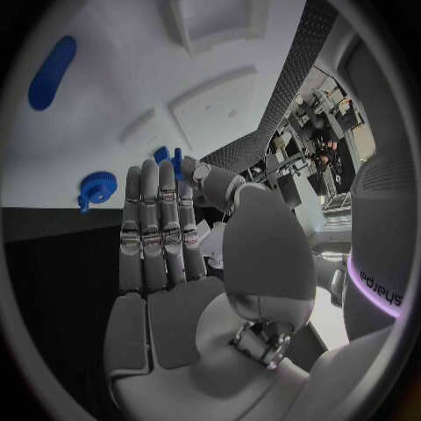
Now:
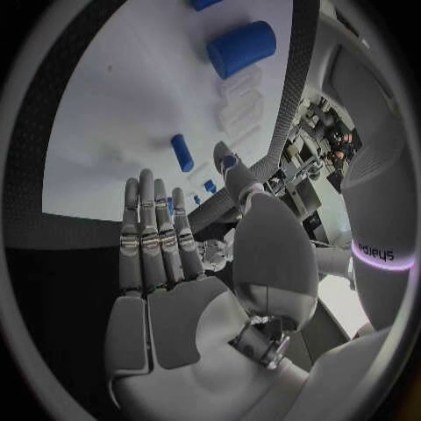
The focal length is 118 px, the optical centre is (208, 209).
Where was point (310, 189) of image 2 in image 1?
[292, 185]
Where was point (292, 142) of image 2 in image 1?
[280, 134]
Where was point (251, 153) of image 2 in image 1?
[234, 121]
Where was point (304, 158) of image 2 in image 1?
[290, 153]
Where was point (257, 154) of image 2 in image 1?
[245, 127]
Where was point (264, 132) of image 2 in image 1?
[259, 91]
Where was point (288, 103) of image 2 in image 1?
[299, 61]
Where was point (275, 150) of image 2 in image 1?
[267, 130]
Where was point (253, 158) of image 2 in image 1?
[236, 130]
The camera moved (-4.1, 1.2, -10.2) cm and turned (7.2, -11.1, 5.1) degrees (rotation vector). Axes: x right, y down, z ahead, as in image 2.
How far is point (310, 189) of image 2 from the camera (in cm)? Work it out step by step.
In image 1: (292, 185)
Lens distortion: too large to triangulate
Depth by eye ≈ 100.3 cm
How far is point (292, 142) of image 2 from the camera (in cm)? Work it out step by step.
In image 1: (280, 134)
Lens distortion: too large to triangulate
Depth by eye ≈ 105.4 cm
